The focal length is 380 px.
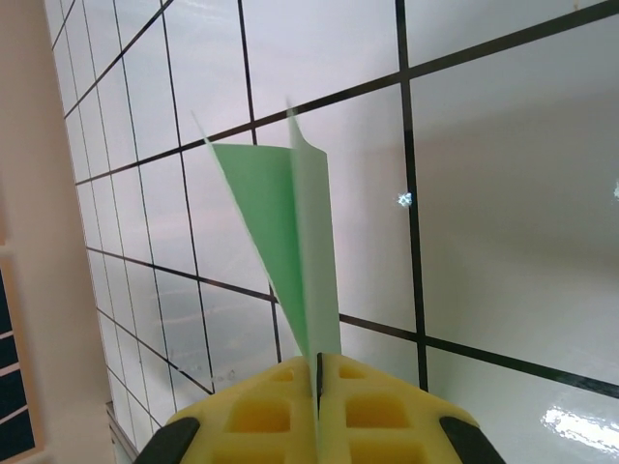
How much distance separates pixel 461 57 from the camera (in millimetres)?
121

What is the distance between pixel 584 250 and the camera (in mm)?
105

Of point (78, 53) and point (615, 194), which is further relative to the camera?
point (78, 53)

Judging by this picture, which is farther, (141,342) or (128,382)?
(128,382)

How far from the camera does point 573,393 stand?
0.113 metres

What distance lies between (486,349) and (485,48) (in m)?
0.098

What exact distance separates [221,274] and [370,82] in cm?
17.2

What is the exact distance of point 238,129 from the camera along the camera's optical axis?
0.224 m

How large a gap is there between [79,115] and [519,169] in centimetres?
55.7

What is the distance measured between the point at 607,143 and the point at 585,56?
23 millimetres

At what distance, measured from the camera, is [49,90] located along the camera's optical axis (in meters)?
0.598

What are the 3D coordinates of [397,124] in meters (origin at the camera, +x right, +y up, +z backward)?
(0.033, 0.042, -0.143)

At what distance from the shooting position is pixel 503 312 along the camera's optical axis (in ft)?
0.407

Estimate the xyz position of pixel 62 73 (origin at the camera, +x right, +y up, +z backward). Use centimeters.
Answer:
(-35.5, 23.3, -54.4)

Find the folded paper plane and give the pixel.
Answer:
(281, 233)

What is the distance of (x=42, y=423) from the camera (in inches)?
24.25

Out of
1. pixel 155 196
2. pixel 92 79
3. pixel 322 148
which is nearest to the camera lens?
pixel 322 148

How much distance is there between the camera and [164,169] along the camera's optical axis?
0.316 m
